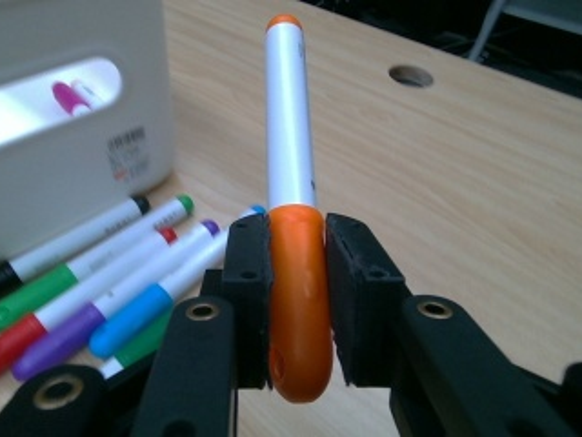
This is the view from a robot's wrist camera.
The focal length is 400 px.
- Figure out the depth difference between the spot at column 193, row 168 and the closer orange marker at column 291, row 237
- ~20.8 cm
- Is the spot at column 151, row 226 nearer the camera than the spot at column 237, row 283, or is it the reverse?
- the spot at column 237, row 283
- Now determine: the spot at column 142, row 53 or the spot at column 530, row 17, which is farther from the camera?
- the spot at column 530, row 17
- Estimate the distance from the camera to the spot at column 244, row 70.
- ~41.3 cm
- Tell me the distance between the camera and the spot at column 250, row 101.
- ~37.6 cm
- how far apart the orange marker at column 291, row 237 and the spot at column 151, row 226
- ~17.4 cm
